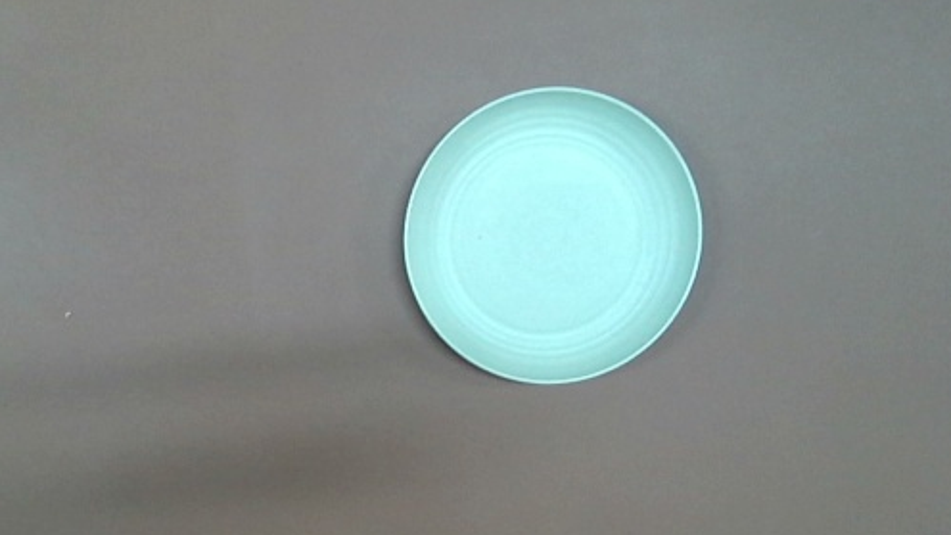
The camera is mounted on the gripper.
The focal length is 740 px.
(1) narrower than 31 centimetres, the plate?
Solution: yes
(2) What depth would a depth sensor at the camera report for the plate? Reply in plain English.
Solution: From the viewpoint of this photo, the plate is 58.3 centimetres away.
